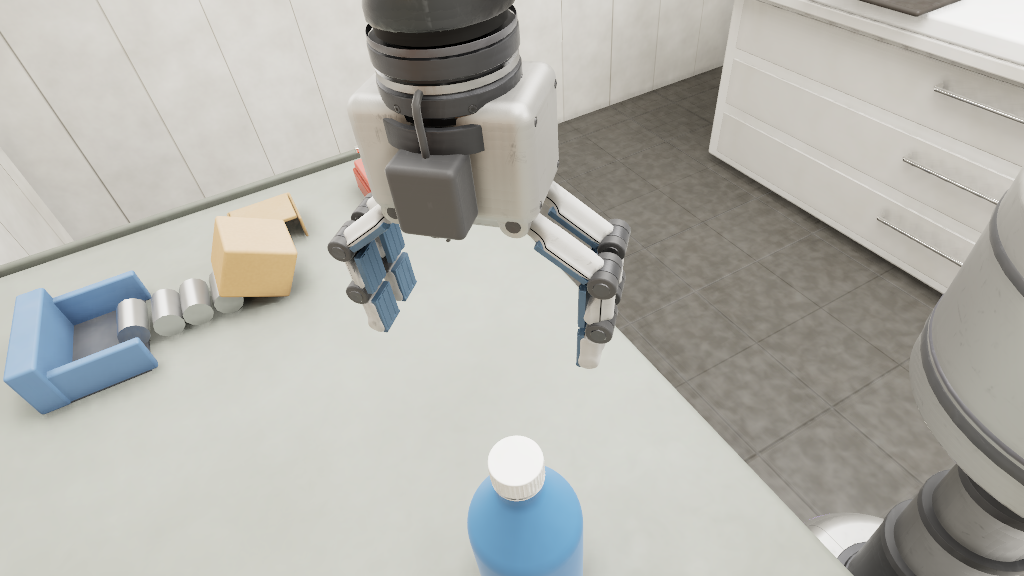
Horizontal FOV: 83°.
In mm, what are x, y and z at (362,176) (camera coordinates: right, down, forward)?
(-289, -215, 1113)

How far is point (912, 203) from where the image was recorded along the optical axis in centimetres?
196.5

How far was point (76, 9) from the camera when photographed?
190.2 cm

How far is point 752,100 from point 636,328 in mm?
1137

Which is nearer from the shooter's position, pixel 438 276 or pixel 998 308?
pixel 998 308

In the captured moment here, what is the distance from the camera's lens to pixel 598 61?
9.927 ft

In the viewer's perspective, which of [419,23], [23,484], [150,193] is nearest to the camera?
[419,23]

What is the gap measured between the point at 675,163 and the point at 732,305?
37.50 inches

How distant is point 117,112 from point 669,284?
2147mm

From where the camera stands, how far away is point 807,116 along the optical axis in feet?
7.191

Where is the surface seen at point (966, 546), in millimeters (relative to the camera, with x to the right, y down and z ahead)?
(597, 340, 757)

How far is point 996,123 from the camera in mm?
1648

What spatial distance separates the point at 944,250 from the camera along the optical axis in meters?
1.925

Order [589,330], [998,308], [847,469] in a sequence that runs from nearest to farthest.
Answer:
1. [589,330]
2. [998,308]
3. [847,469]

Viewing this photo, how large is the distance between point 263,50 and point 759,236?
209.4cm

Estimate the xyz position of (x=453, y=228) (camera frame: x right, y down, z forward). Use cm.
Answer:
(-2.5, -2.6, 25.1)

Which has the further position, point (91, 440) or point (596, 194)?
point (596, 194)

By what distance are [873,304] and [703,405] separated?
77.8 centimetres

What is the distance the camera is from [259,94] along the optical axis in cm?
232.4

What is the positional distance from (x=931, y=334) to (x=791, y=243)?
1791mm

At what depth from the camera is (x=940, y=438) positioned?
1.996 feet

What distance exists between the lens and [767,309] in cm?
204.9

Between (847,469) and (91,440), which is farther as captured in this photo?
(847,469)
